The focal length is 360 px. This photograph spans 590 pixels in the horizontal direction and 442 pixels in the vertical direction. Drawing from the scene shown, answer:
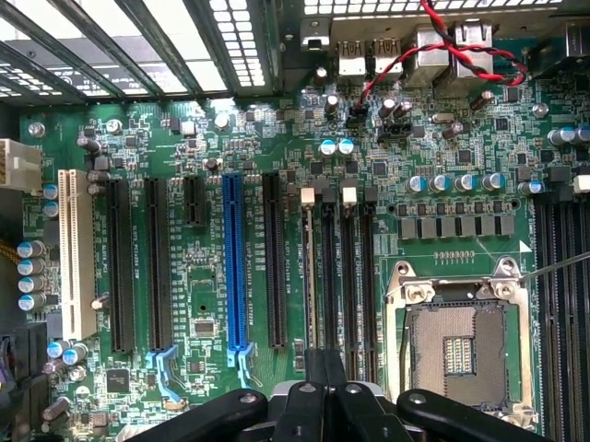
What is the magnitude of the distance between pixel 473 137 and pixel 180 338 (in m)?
0.19

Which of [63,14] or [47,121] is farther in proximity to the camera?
[47,121]

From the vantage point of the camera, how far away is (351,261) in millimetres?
191

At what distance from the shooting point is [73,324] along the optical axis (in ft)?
0.59

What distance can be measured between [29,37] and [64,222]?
8.5 cm

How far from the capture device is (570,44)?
168mm

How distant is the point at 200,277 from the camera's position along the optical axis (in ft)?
0.64

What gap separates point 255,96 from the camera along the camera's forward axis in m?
0.19

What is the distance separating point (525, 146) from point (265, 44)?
5.83 inches

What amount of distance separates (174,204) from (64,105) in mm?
81

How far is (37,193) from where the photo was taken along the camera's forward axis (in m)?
0.19

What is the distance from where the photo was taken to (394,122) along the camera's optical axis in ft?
0.64

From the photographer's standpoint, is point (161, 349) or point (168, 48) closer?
point (168, 48)

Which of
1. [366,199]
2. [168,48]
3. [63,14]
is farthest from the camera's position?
[366,199]

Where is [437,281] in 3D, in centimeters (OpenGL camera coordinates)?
(7.5, -2.9, -18.9)

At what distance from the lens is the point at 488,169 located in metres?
0.19

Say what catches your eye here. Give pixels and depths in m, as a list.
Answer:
- open CPU socket (459, 350): 0.191 m
- ram (309, 276): 0.192 m

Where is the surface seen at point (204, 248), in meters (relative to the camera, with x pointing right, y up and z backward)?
(-0.048, -0.012, -0.194)
